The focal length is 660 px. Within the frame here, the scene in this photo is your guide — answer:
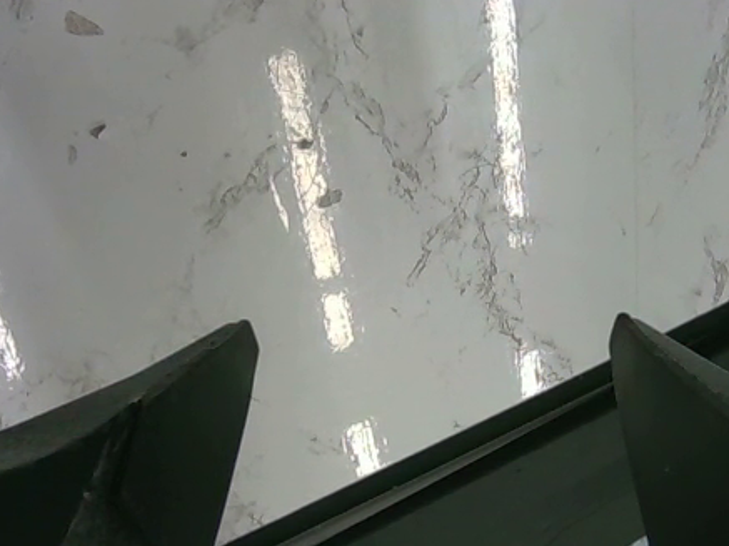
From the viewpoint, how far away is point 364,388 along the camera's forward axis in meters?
0.303

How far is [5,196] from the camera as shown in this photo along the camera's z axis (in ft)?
0.727

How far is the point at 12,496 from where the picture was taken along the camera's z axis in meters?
0.070

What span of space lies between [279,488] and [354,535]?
2.11 inches

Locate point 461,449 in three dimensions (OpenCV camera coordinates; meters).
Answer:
(0.051, 0.092, 0.342)

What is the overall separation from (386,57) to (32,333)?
16.3cm

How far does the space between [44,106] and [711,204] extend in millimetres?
339

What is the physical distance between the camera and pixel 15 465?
7.5 centimetres

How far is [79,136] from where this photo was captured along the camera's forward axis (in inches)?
8.84

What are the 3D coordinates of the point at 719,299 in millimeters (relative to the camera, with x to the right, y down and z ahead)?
(227, 17, 395)

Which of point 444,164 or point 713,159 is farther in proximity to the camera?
point 713,159

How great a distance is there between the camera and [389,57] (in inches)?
10.17

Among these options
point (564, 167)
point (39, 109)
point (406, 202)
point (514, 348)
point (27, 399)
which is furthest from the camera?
point (514, 348)

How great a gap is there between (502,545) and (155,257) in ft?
0.836

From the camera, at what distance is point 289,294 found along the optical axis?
0.273 m

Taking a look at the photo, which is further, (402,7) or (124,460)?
(402,7)

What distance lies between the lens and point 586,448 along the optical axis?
378 mm

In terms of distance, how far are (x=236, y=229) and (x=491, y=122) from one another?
120mm

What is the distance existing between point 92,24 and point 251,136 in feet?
0.203

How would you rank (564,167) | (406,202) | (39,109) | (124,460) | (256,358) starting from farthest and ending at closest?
(564,167), (406,202), (39,109), (256,358), (124,460)

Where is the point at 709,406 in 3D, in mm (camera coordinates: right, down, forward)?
(50, 19, 90)

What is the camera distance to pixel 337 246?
0.275 metres

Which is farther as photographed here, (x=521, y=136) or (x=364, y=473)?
(x=364, y=473)
